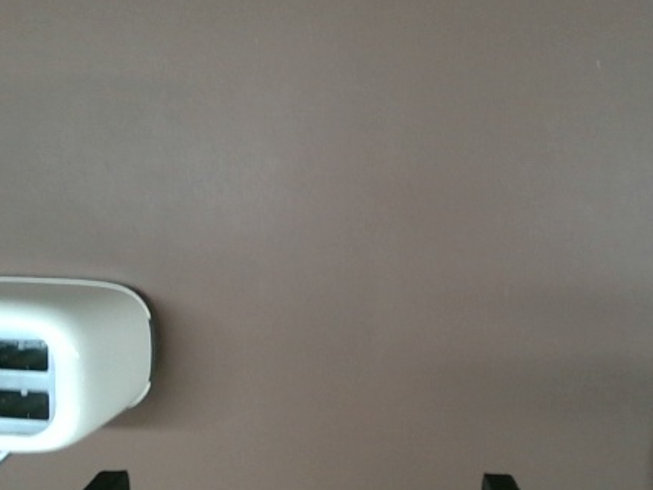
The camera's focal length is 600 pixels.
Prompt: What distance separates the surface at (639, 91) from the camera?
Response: Approximately 23.3in.

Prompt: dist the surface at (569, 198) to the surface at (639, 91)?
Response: Estimated: 4.9in.

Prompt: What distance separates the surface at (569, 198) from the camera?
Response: That's 23.6in.

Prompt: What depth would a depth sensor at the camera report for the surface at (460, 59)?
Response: Depth: 23.8in.

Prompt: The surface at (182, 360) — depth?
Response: The depth is 25.0in.

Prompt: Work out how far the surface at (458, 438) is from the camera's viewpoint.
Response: Close to 24.2in.

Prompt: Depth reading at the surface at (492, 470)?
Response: Close to 24.2in.

